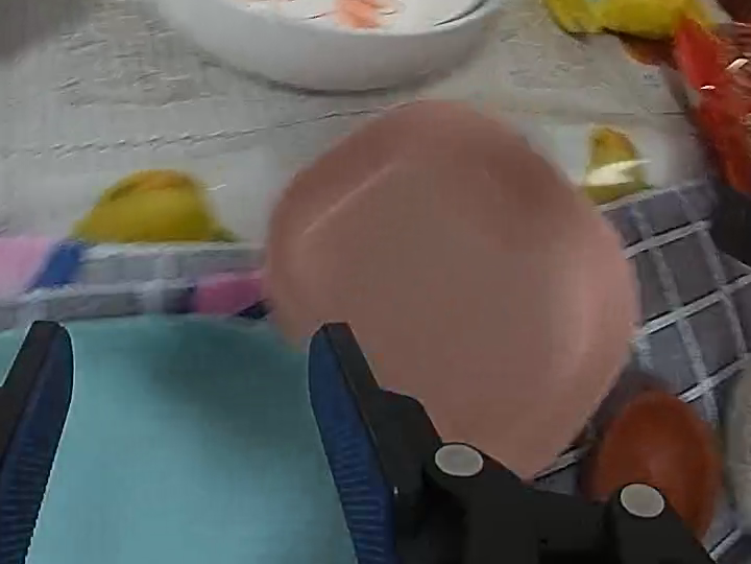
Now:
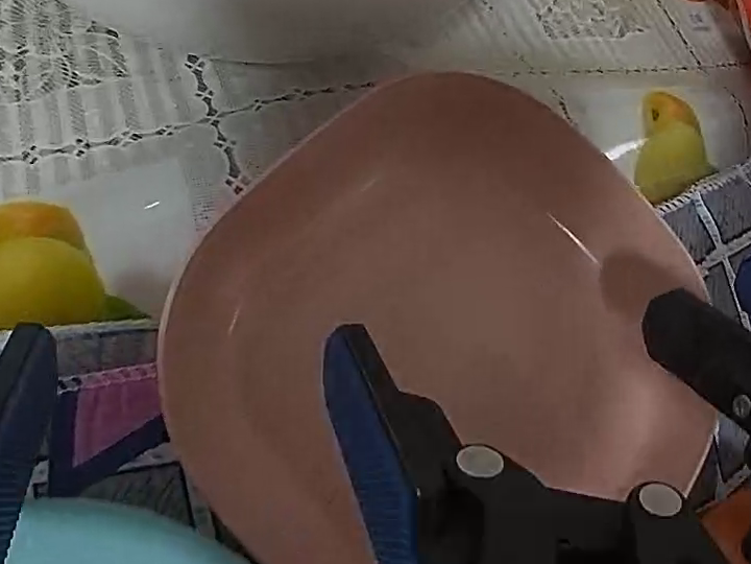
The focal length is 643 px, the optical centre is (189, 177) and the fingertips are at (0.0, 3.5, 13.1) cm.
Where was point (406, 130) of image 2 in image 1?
[413, 137]
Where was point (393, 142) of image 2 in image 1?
[405, 144]
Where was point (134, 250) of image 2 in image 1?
[234, 204]
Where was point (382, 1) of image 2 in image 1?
[397, 52]
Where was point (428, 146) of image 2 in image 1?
[427, 149]
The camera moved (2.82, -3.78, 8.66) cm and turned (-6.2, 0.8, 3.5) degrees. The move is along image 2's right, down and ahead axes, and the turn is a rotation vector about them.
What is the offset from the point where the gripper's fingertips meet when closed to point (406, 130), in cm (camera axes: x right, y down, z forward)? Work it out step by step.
Match in image 1: (413, 137)
Lens distortion: small
Corrected for the turn = (413, 137) rotated by (6.2, -0.8, -3.5) degrees = (401, 53)
Disparity in y = 53 - 130 = -77 px
Pixels from centre = 53 - 177 = -124 px
Depth = (focal length * move down - pixels from centre * move ahead) / disparity = (643 * (-3.78) - (-124) * 8.66) / (-77) = (-2430.54 - (-1073.84)) / (-77) = -1356.7 / (-77) = 17.6 cm
Right of the camera ≈ 6.2 cm
Down from the camera ≈ -1.4 cm
From the fingertips = (right, down, depth) - fingertips = (6.2, -1.4, 17.6) - (0.0, 3.5, 13.1) = (6.2, -4.9, 4.5) cm
Between the fingers? no
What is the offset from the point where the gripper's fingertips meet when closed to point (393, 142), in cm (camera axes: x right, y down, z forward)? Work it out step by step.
Match in image 1: (405, 144)
Lens distortion: small
Corrected for the turn = (405, 144) rotated by (6.2, -0.8, -3.5) degrees = (393, 61)
Disparity in y = 61 - 142 = -81 px
Pixels from centre = 61 - 177 = -116 px
Depth = (focal length * move down - pixels from centre * move ahead) / disparity = (643 * (-3.78) - (-116) * 8.66) / (-81) = (-2430.54 - (-1004.56)) / (-81) = -1425.98 / (-81) = 17.6 cm
Right of the camera ≈ 5.8 cm
Down from the camera ≈ -1.0 cm
From the fingertips = (right, down, depth) - fingertips = (5.8, -1.0, 17.6) - (0.0, 3.5, 13.1) = (5.8, -4.5, 4.5) cm
Between the fingers? no
